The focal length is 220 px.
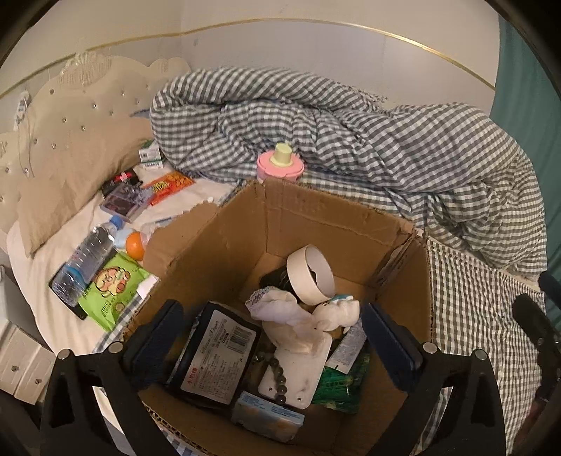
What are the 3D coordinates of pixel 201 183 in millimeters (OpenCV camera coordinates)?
(-188, -151, 537)

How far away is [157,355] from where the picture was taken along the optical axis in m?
0.075

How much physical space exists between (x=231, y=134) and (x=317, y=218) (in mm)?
316

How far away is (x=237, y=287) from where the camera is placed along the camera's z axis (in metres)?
0.315

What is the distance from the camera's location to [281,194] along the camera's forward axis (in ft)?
0.924

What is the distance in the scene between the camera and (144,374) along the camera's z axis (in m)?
0.062

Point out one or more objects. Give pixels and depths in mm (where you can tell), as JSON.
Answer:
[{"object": "water bottle", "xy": [84, 260]}, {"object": "open cardboard box", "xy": [316, 218], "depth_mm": 284}, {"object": "bead bracelet", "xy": [279, 372]}, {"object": "black labelled case", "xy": [217, 358], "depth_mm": 209}, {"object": "green snack bag", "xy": [109, 291], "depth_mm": 268}, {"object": "orange packet", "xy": [168, 186], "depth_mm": 519}]

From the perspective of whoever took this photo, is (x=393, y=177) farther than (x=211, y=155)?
No

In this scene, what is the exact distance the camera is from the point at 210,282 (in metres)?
0.241

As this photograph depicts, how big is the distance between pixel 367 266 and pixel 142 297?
33.8 centimetres

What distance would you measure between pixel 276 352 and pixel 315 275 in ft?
0.407

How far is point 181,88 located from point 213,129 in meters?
0.140

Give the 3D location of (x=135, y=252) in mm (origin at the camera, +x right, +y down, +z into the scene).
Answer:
(-247, 21, 334)

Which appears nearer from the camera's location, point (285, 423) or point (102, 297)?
point (285, 423)

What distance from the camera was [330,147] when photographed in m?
0.393

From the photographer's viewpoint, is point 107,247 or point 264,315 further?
point 107,247

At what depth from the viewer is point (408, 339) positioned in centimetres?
7.2

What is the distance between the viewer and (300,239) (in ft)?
1.056
